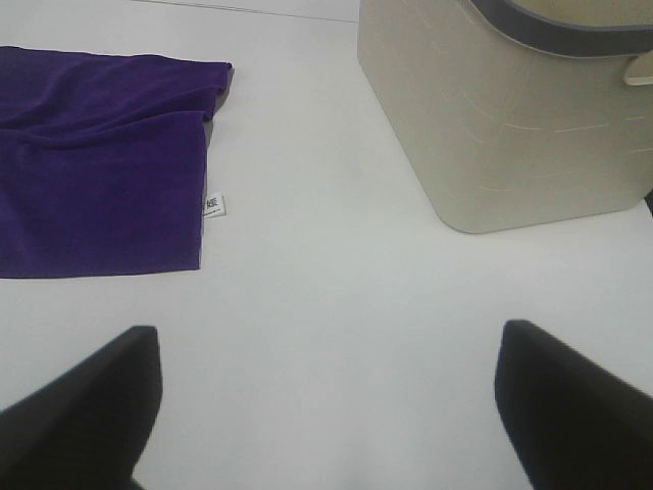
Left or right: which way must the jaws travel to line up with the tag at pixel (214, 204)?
left
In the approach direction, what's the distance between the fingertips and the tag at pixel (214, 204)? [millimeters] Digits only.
332
